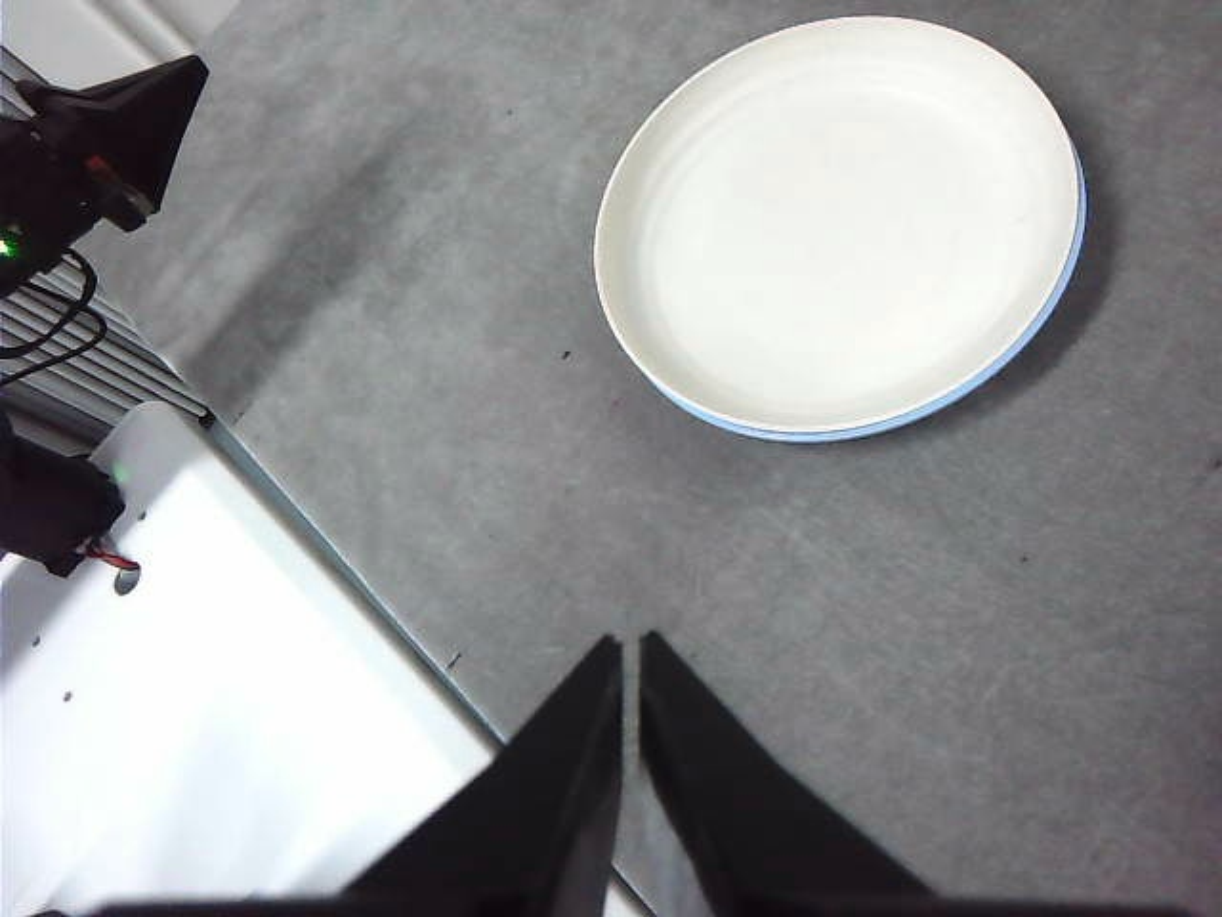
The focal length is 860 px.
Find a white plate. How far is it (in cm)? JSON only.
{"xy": [841, 211], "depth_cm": 39.3}
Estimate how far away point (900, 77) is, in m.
0.397
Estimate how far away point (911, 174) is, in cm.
38.5
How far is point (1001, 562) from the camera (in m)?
0.317
